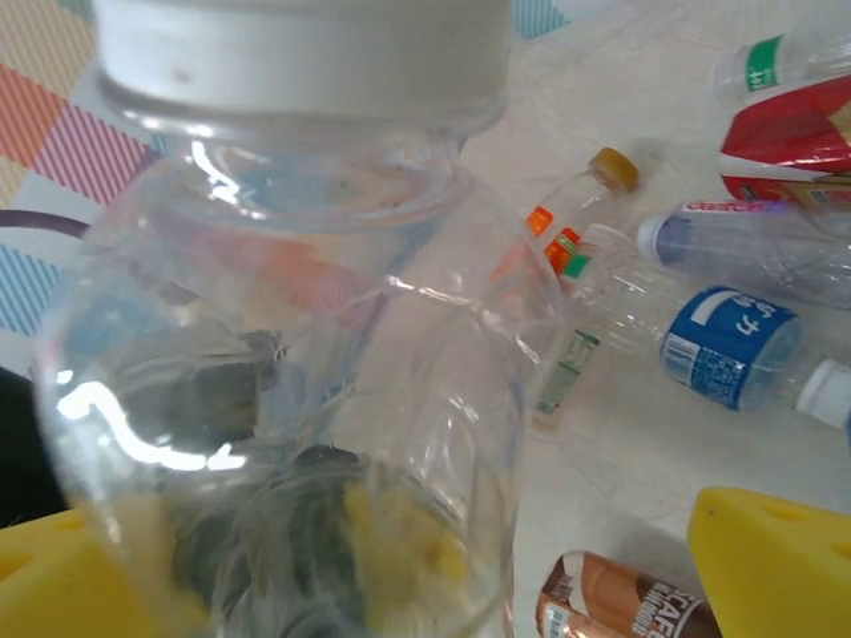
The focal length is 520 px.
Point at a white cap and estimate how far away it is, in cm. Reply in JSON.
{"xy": [826, 395], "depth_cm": 25.4}
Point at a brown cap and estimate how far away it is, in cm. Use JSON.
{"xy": [609, 165], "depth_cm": 42.5}
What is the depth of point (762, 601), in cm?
7.5
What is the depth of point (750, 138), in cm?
30.6
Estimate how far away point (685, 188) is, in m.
0.41
